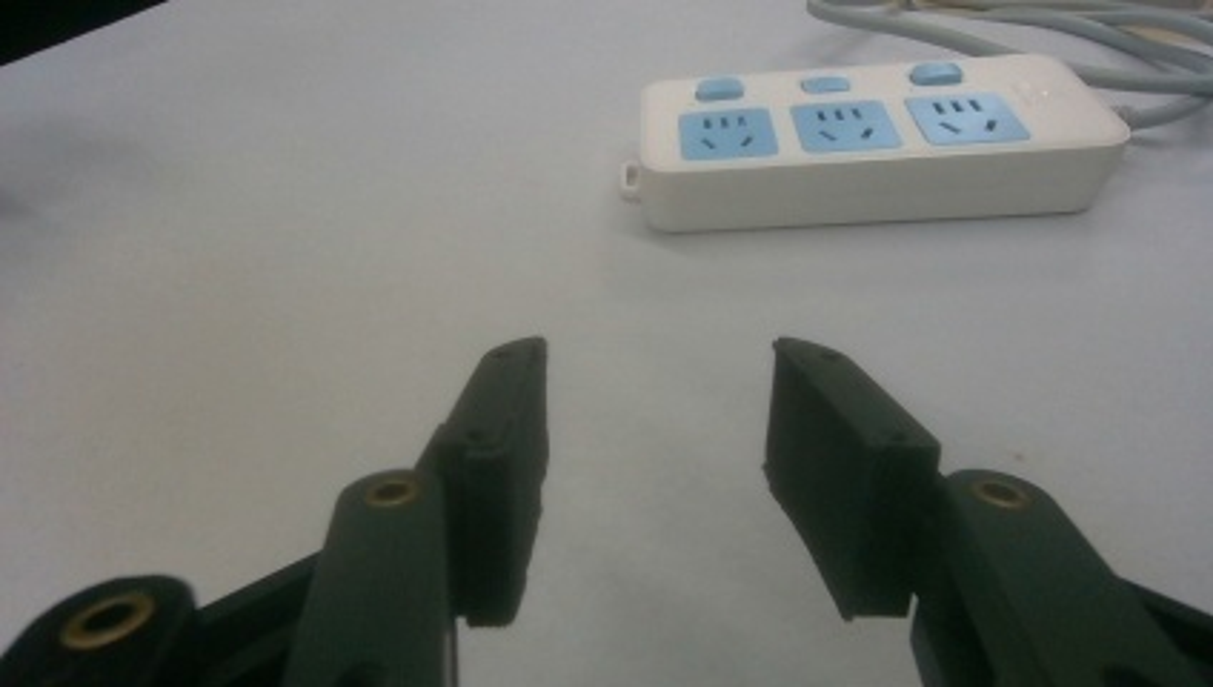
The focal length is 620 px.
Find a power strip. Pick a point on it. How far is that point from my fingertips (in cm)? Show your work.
Where the fingertips would meet: at (654, 391), depth ≈ 11.2 cm
Power strip: at (873, 144), depth ≈ 21.5 cm
Forward = object depth - fingertip depth = 21.5 - 11.2 = 10.3 cm
Right of the fingertips ≈ 8.5 cm
Down from the fingertips ≈ -7.8 cm
Total distance = √(forward² + right² + down²) = √(10.3² + 8.5² + (-7.8)²) = 15.5 cm
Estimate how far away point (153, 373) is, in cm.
21.6
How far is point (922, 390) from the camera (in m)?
0.181
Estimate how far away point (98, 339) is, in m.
0.229
